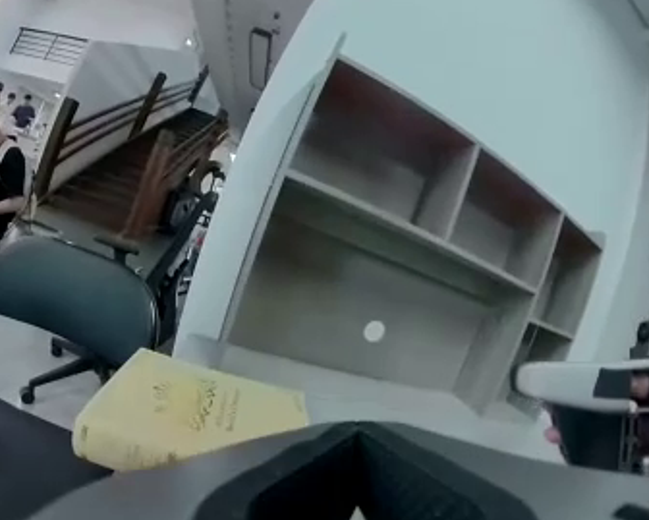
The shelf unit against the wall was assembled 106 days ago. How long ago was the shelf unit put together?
106 days ago

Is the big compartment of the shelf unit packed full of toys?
No, that compartment is empty.

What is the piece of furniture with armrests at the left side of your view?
An office chair

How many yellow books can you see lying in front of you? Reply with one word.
One

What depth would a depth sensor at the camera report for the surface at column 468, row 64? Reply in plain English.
The depth of the surface at column 468, row 64 is 600 mm.

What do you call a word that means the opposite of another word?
An antonym

